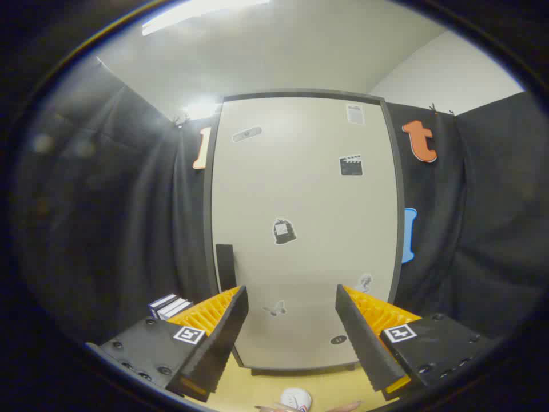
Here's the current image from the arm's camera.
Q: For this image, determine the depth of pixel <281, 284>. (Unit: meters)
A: The camera is 0.301 metres from pixel <281, 284>.
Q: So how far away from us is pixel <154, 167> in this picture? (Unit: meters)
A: Maybe 0.850 metres.
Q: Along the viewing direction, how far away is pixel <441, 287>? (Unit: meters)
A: 0.579 metres or so.
